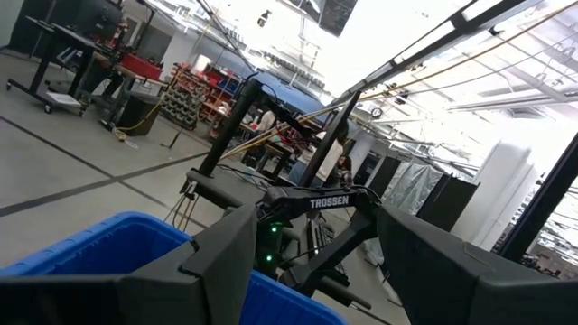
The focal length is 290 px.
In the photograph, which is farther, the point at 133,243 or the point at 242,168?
the point at 242,168

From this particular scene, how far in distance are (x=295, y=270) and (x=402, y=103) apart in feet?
15.597

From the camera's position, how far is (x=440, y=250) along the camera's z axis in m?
0.070

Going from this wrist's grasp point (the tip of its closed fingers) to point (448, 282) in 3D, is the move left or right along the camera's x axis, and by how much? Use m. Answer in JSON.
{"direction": "right", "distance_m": 0.025}

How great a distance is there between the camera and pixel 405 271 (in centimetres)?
8.5

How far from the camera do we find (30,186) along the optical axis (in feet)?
6.563

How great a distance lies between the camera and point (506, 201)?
331.4cm

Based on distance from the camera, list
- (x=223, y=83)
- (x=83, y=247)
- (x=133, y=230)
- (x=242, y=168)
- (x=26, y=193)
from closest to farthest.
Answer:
(x=83, y=247), (x=133, y=230), (x=242, y=168), (x=26, y=193), (x=223, y=83)

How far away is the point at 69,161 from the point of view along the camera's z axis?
254.8 centimetres

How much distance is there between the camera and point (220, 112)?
5.329 m

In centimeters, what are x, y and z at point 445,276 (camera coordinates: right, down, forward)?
(3.6, 2.6, 6.7)

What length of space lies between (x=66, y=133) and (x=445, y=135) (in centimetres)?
504.8

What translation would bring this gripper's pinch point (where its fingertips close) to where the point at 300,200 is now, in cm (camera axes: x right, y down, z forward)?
(0.8, 5.4, 49.3)

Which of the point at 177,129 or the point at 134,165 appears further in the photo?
the point at 177,129

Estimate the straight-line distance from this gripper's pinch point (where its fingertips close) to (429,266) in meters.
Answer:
0.045

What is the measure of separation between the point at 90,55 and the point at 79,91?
51.3cm

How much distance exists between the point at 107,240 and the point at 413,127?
5041 mm

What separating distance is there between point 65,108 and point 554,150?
18.576 feet

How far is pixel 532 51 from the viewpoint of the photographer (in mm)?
2681

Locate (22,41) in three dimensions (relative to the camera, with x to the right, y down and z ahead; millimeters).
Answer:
(-3612, -1653, 3889)

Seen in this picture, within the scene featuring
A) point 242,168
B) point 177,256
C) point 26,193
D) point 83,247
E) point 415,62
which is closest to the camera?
point 177,256

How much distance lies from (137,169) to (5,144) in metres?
1.049

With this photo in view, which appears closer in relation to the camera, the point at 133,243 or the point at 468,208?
the point at 133,243

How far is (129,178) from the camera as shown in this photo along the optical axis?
2835mm

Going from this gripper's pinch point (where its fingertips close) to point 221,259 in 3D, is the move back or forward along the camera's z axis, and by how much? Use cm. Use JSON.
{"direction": "back", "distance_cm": 4.1}

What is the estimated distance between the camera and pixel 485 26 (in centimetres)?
175.3

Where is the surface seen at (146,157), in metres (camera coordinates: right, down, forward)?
(-1.761, -0.094, 3.541)
